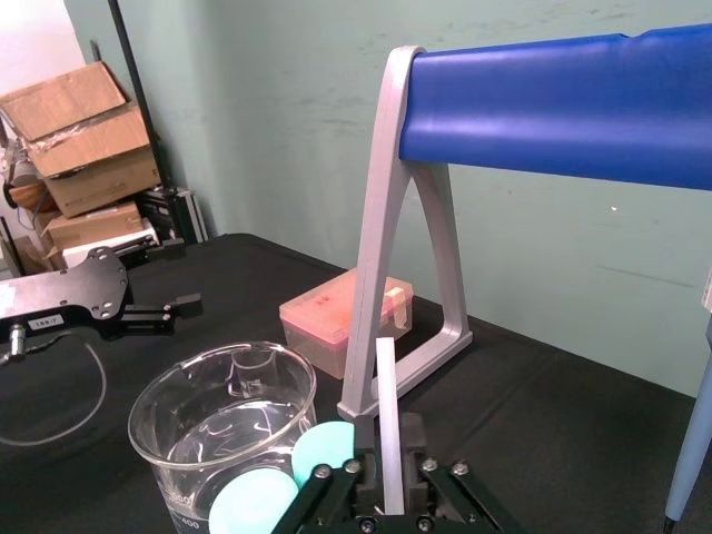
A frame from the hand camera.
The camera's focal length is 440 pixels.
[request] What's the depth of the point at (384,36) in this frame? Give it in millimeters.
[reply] 767mm
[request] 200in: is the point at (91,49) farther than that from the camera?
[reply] no
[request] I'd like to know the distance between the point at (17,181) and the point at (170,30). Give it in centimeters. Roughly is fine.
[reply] 94cm
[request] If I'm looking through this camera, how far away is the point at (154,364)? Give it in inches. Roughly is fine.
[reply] 18in
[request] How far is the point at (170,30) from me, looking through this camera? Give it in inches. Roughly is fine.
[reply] 53in
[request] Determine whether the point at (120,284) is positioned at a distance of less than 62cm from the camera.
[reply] yes
